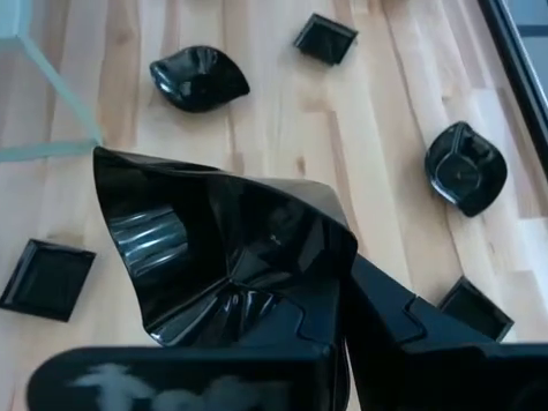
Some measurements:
Judging by the image, how wide do you think the glossy black mini plate seen at (52,269) is in inches? Use a full sentence.
Answer: For the glossy black mini plate seen at (52,269), the width is 2.4 inches.
How wide do my fingers need to spread to hold the glossy black dish seen at (199,76) in inches? Use a full sentence.
Answer: The width across the glossy black dish seen at (199,76) works out to 3.3 inches.
Given the black square plate seen at (465,305) and the glossy black dish seen at (199,76), return the one farther from the camera. Use a full sentence.
Answer: Of the black square plate seen at (465,305) and the glossy black dish seen at (199,76), the more distant from the viewpoint is the glossy black dish.
So how far away from us is the glossy black mini plate seen at (52,269) in this picture in inches? Use a full sentence.
Answer: Seen from the camera, the glossy black mini plate seen at (52,269) lies at a depth of 13.0 inches.
